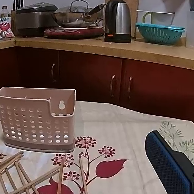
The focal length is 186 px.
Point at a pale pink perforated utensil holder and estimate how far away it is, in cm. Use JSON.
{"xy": [36, 120], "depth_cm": 41.3}
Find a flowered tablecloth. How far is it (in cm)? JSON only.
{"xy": [129, 128], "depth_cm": 53.0}
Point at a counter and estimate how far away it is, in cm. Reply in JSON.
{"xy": [99, 47], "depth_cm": 81.3}
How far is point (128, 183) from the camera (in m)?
0.332
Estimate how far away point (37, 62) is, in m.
1.096
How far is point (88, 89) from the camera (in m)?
0.916
